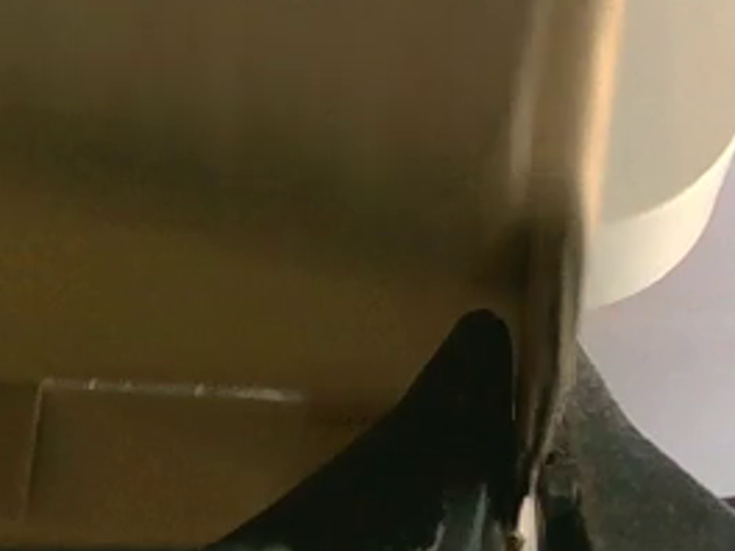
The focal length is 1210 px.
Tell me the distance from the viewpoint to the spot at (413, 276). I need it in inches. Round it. 5 inches
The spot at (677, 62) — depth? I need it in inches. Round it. 22 inches
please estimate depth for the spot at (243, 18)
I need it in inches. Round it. 4 inches
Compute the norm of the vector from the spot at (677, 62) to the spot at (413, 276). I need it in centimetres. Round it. 46 centimetres
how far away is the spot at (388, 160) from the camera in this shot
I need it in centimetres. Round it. 12 centimetres
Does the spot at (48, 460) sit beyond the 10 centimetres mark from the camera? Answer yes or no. yes
